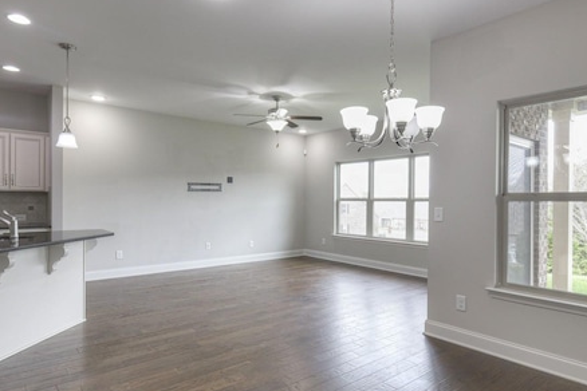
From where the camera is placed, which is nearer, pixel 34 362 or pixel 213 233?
pixel 34 362

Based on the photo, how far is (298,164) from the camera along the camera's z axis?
8843 millimetres

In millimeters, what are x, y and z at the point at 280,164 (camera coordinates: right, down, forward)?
(-272, -710, 8518)

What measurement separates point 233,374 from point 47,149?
449cm

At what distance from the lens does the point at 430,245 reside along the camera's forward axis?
3.57 meters

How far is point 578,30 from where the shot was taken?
2707 mm

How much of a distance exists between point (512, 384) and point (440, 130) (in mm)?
2216

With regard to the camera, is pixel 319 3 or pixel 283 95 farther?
pixel 283 95

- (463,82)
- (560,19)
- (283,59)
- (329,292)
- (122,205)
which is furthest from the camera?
(122,205)

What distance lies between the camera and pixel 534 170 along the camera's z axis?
120 inches

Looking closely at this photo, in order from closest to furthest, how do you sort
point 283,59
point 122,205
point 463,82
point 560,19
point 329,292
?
point 560,19 → point 463,82 → point 283,59 → point 329,292 → point 122,205

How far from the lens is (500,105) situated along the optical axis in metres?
3.15

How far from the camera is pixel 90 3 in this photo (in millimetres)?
3098

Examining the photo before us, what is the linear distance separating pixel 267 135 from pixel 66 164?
3.83m

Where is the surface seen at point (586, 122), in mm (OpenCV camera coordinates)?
(2263, -563, 2781)

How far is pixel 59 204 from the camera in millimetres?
5387

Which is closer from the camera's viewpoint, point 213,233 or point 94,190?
point 94,190

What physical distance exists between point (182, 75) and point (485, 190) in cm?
374

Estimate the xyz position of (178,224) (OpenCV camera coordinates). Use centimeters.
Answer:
(-212, 54, 706)

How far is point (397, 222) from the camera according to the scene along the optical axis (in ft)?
23.2

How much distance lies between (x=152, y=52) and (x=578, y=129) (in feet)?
13.3

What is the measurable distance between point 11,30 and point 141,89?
181 cm

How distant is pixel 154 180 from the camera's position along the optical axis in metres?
6.78
